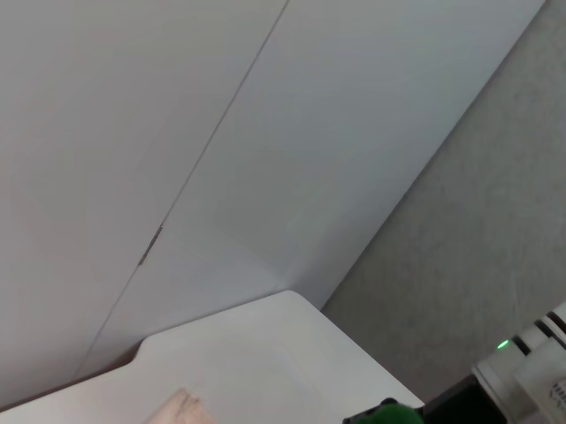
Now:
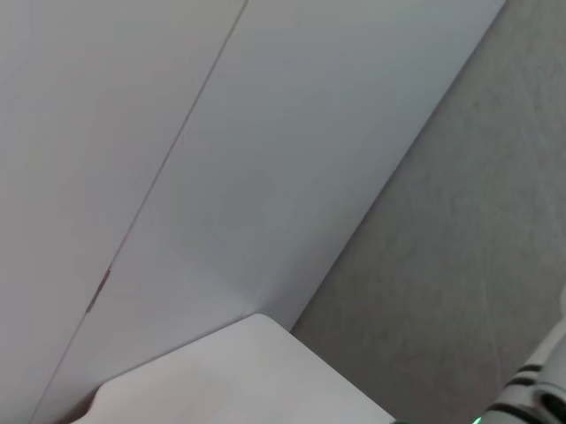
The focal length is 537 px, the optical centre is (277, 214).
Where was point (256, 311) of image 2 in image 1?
[288, 288]
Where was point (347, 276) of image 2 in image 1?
[376, 263]
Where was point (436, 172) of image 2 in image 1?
[471, 164]
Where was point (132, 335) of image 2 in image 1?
[175, 293]
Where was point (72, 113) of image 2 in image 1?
[143, 78]
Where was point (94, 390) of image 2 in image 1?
[139, 342]
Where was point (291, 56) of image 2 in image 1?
[337, 37]
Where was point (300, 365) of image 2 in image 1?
[327, 340]
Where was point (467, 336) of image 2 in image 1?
[493, 326]
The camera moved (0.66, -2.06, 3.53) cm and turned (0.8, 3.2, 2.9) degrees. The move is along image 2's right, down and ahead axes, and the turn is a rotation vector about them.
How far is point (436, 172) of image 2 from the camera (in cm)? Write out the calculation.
In image 1: (471, 164)
Lens distortion: small
Corrected for the turn = (471, 164) rotated by (-0.8, -3.2, -2.9) degrees = (435, 164)
Parallax in y = 164 − 172 = -8 px, too small to triangulate
Depth by eye ≈ 105.7 cm
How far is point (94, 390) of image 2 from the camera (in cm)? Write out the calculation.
In image 1: (139, 342)
Lens distortion: small
Corrected for the turn = (139, 342) rotated by (-0.8, -3.2, -2.9) degrees = (113, 360)
Parallax in y = 360 − 390 = -30 px
Pixels from centre = 360 − 214 = 146 px
Depth = (focal length × move down − pixels from centre × move ahead) / parallax = (537 × (-2.06) − 146 × 3.53) / (-30) = (-1106.22 − 515.38) / (-30) = -1621.6 / (-30) = 54.1 cm
